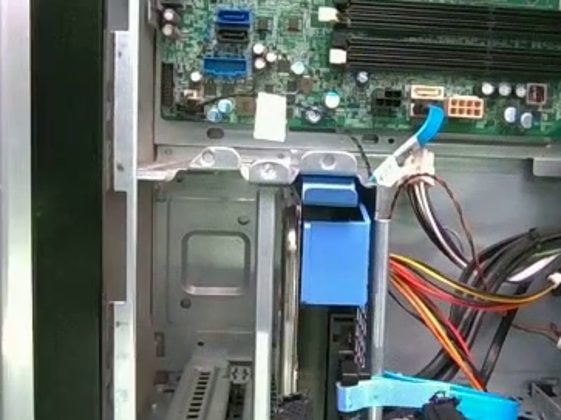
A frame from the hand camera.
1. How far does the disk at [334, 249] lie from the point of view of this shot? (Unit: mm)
Roughly 194 mm from the viewpoint.
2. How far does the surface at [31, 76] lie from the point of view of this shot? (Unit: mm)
Roughly 170 mm from the viewpoint.
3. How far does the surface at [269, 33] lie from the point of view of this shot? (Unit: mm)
Roughly 326 mm from the viewpoint.
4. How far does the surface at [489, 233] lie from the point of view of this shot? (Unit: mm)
Roughly 352 mm from the viewpoint.
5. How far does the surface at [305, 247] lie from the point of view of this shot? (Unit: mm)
Roughly 192 mm from the viewpoint.
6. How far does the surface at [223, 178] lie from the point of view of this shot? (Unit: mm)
Roughly 349 mm from the viewpoint.
